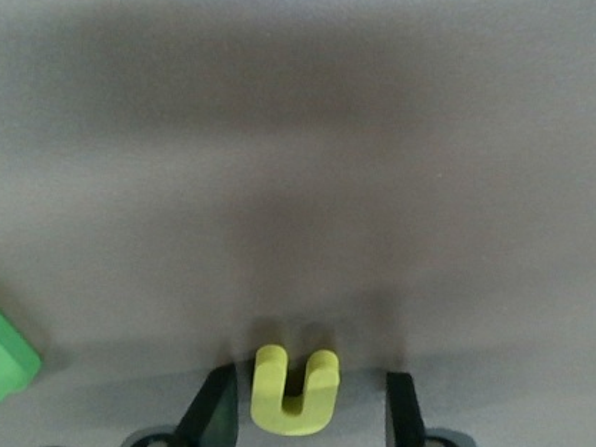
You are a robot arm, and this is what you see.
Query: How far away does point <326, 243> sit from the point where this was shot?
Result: 141 mm
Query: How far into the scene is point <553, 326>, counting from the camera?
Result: 149 mm
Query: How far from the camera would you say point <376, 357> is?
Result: 154 mm
